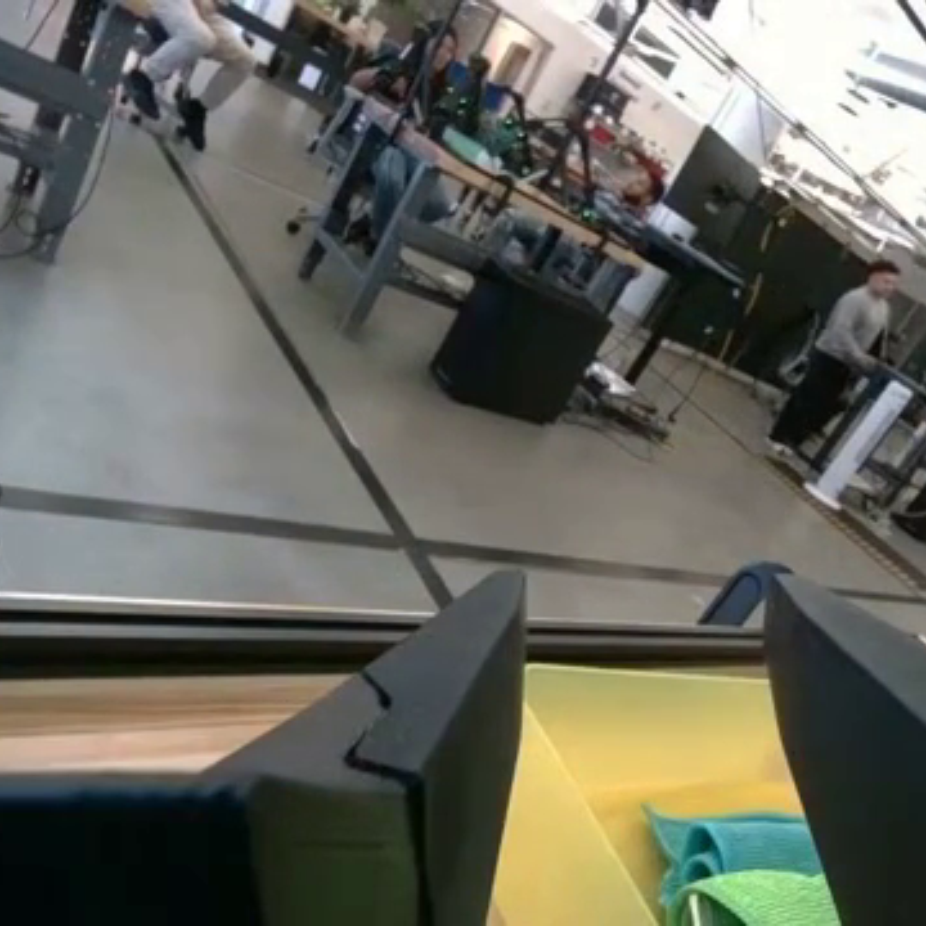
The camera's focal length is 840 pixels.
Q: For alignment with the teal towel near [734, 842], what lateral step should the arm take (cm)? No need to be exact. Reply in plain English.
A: The sideways correction needed to align the end effector with the teal towel near [734, 842] is 5 centimeters to the right.
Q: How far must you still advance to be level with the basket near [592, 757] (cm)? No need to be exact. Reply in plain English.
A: In the gripper's forward direction, the gap from the tips to the basket near [592, 757] measures 20 centimeters.
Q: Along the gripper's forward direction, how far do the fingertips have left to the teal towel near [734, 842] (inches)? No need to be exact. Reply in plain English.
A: In the gripper's forward direction, the gap from the tips to the teal towel near [734, 842] measures 7 inches.
